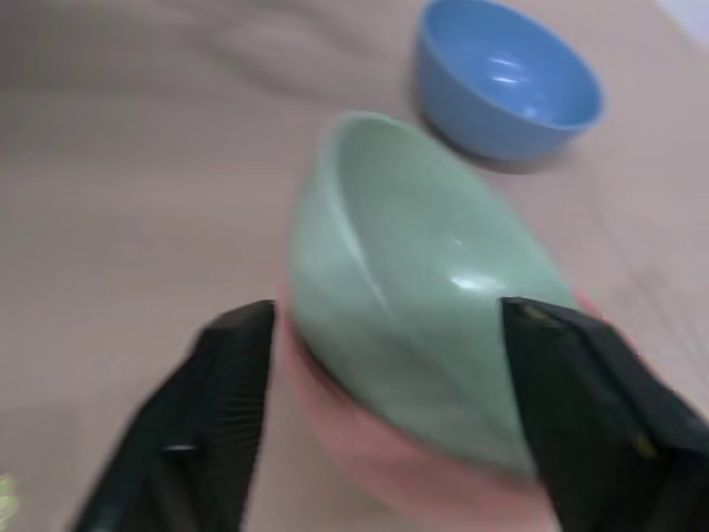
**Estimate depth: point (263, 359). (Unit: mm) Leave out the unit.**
88

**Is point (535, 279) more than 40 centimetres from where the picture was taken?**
No

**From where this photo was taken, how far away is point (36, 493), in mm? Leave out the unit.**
141

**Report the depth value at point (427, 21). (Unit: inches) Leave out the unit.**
11.3

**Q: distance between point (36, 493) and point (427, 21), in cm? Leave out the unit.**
31.8

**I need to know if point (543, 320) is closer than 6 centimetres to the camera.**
No

